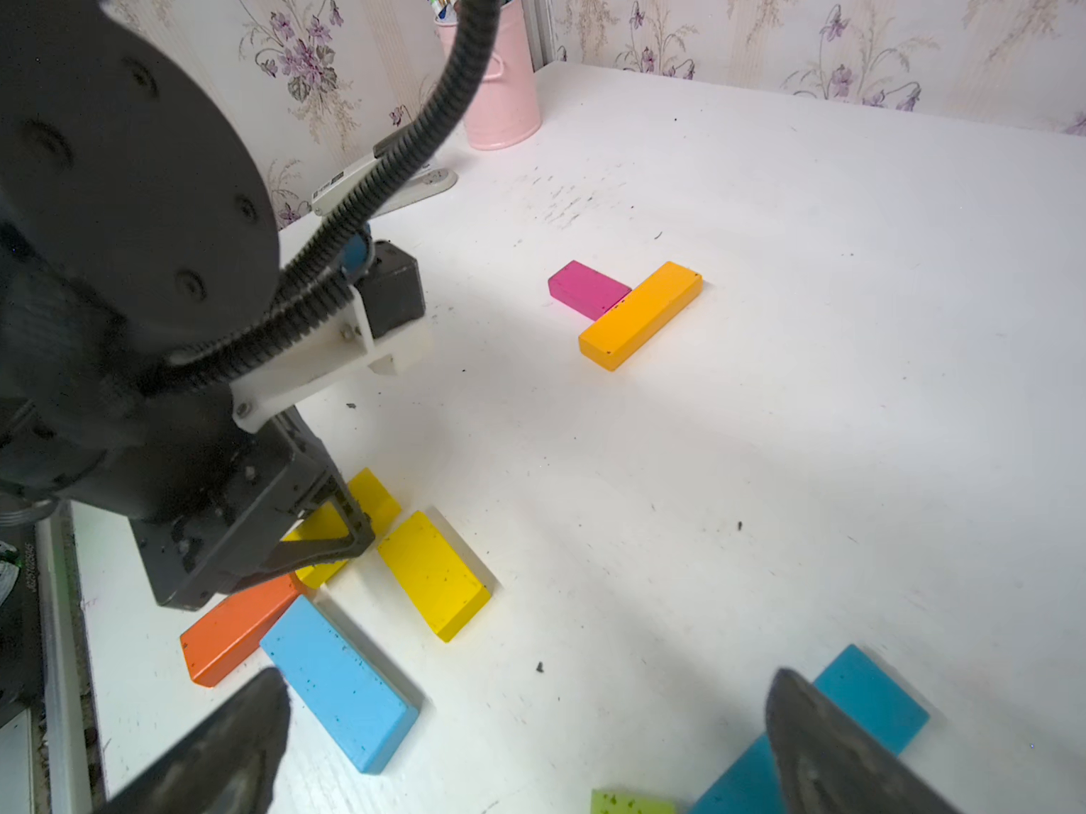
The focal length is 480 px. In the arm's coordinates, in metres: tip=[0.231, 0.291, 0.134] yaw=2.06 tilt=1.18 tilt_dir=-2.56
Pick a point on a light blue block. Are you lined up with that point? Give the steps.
Light blue block: pixel (354, 701)
Spot straight below the gripper: (588, 776)
Error right in the image ≈ -0.100 m
Error up in the image ≈ 0.026 m
Image right, in the arm's axes = (cos(yaw), sin(yaw)) = (cos(2.06), sin(2.06)) = (-0.470, 0.883)
Image up, in the arm's axes = (-sin(yaw), cos(yaw)) = (-0.883, -0.470)
Move = error right × image right + error up × image up = -0.100 × (-0.470, 0.883) + 0.026 × (-0.883, -0.470) = (0.024, -0.101) m
New position = tip + move = (0.231, 0.291) + (0.024, -0.101) = (0.255, 0.190) m
Distance to move = √(0.024² + (-0.101)²) = 0.104 m
Lined up (within 0.02 m)? 0.104 ≥ 0.02, so no
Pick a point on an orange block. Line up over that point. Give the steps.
Orange block: pixel (222, 639)
Spot straight below the gripper: (588, 776)
Error right in the image ≈ -0.180 m
Error up in the image ≈ 0.055 m
Image right, in the arm's axes = (cos(yaw), sin(yaw)) = (cos(2.06), sin(2.06)) = (-0.470, 0.883)
Image up, in the arm's axes = (-sin(yaw), cos(yaw)) = (-0.883, -0.470)
Move = error right × image right + error up × image up = -0.180 × (-0.470, 0.883) + 0.055 × (-0.883, -0.470) = (0.036, -0.185) m
New position = tip + move = (0.231, 0.291) + (0.036, -0.185) = (0.267, 0.106) m
Distance to move = √(0.036² + (-0.185)²) = 0.188 m
Lined up before the move (within 0.02 m)? 0.188 ≥ 0.02, so no
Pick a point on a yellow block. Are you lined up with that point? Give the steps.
Yellow block: pixel (671, 288)
Spot straight below the gripper: (588, 776)
Error right in the image ≈ 0.082 m
Error up in the image ≈ 0.253 m
Image right, in the arm's axes = (cos(yaw), sin(yaw)) = (cos(2.06), sin(2.06)) = (-0.470, 0.883)
Image up, in the arm's axes = (-sin(yaw), cos(yaw)) = (-0.883, -0.470)
Move = error right × image right + error up × image up = 0.082 × (-0.470, 0.883) + 0.253 × (-0.883, -0.470) = (-0.262, -0.047) m
New position = tip + move = (0.231, 0.291) + (-0.262, -0.047) = (-0.031, 0.244) m
Distance to move = √((-0.262)² + (-0.047)²) = 0.266 m
Lined up (within 0.02 m)? 0.266 ≥ 0.02, so no
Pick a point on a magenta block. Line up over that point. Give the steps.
Magenta block: pixel (581, 288)
Spot straight below the gripper: (588, 776)
Error right in the image ≈ 0.022 m
Error up in the image ≈ 0.271 m
Image right, in the arm's axes = (cos(yaw), sin(yaw)) = (cos(2.06), sin(2.06)) = (-0.470, 0.883)
Image up, in the arm's axes = (-sin(yaw), cos(yaw)) = (-0.883, -0.470)
Move = error right × image right + error up × image up = 0.022 × (-0.470, 0.883) + 0.271 × (-0.883, -0.470) = (-0.250, -0.108) m
New position = tip + move = (0.231, 0.291) + (-0.250, -0.108) = (-0.019, 0.183) m
Distance to move = √((-0.250)² + (-0.108)²) = 0.272 m
Lined up before the move (within 0.02 m)? 0.272 ≥ 0.02, so no
